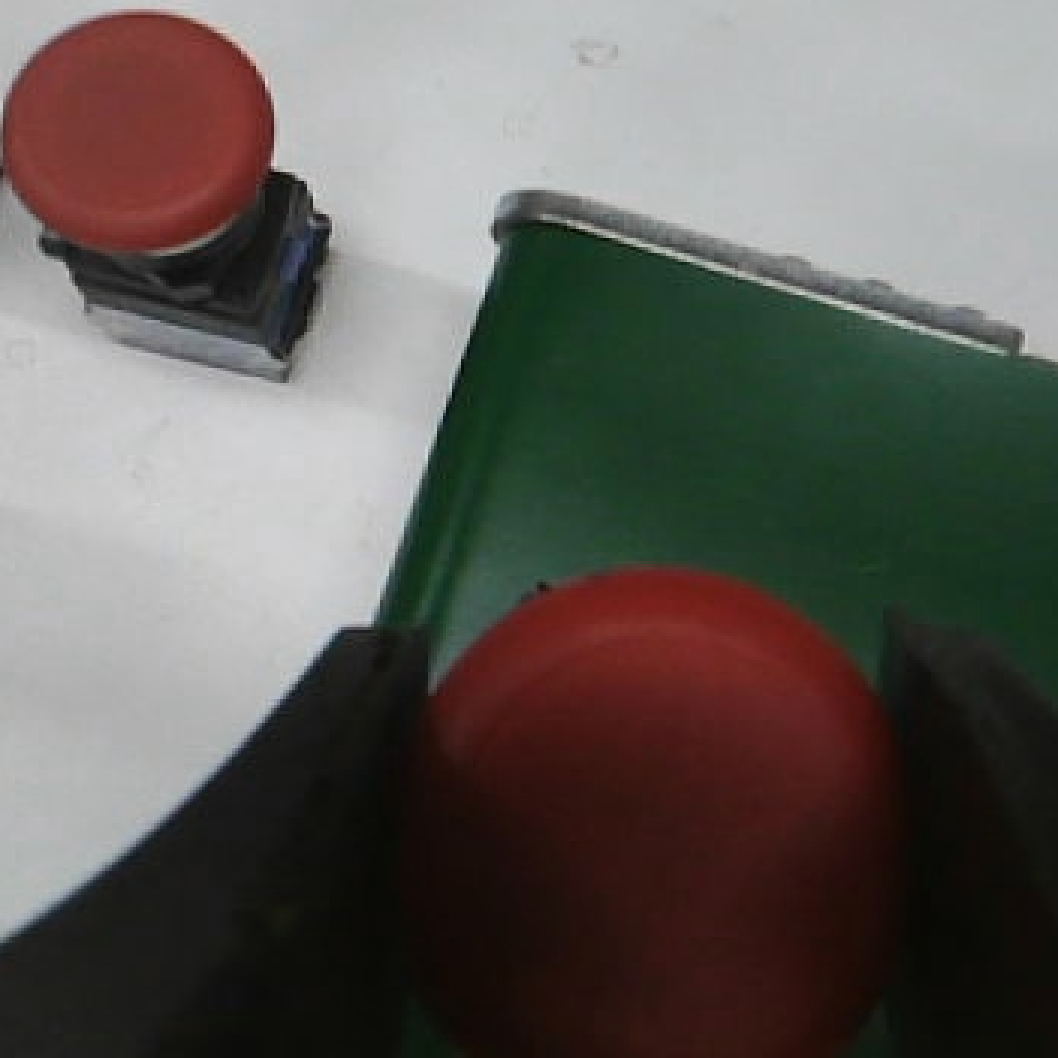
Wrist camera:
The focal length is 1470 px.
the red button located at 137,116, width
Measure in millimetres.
It measures about 38 millimetres.
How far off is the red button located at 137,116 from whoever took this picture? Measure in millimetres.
Estimated at 218 millimetres.
